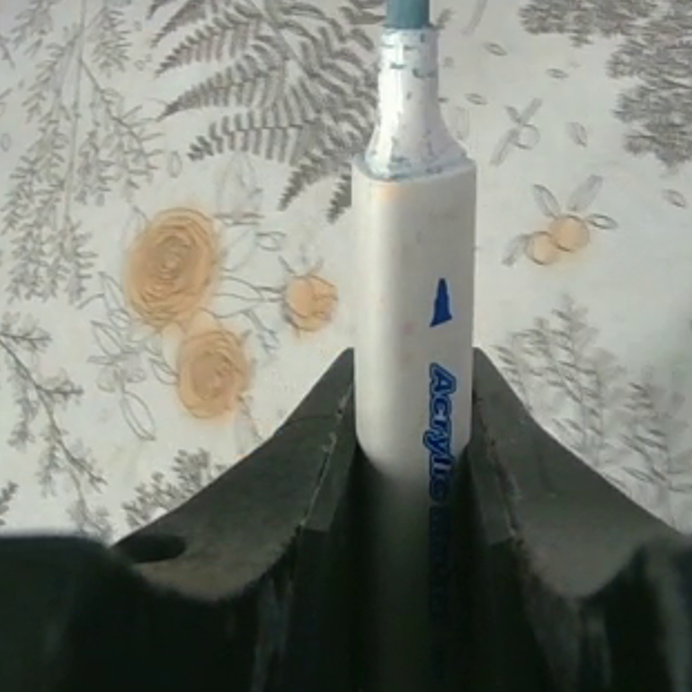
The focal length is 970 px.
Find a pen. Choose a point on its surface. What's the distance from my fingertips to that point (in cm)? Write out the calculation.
Where the fingertips would meet: pixel (413, 370), depth ≈ 14.9 cm
Pen: pixel (412, 172), depth ≈ 8.9 cm
Ahead = object depth − fingertip depth = 8.9 − 14.9 = -6.0 cm
Right of the fingertips ≈ 0.0 cm
Down from the fingertips ≈ -2.6 cm
Total distance = √(ahead² + right² + down²) = √((-6.0)² + 0.0² + (-2.6)²) = 6.5 cm
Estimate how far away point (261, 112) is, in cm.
31.2
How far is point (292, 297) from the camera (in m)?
0.287
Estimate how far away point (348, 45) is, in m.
0.302
